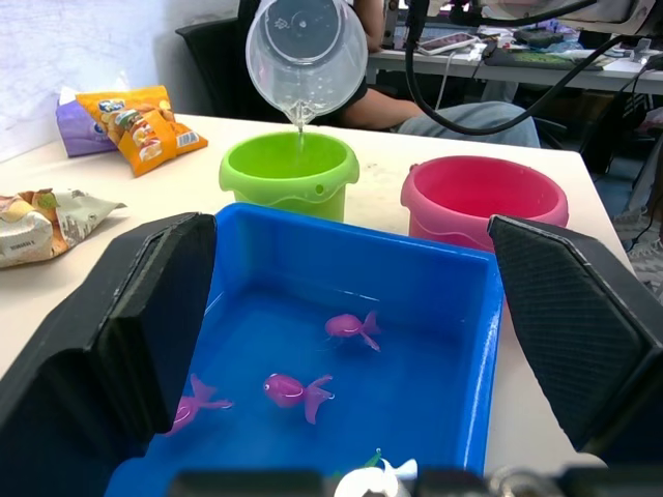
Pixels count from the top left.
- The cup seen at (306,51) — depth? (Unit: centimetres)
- 37 centimetres.
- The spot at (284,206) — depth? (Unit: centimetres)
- 33 centimetres.
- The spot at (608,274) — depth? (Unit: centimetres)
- 6 centimetres.
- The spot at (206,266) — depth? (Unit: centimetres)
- 9 centimetres.
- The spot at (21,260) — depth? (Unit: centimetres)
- 38 centimetres.
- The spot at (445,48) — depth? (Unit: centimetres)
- 118 centimetres.
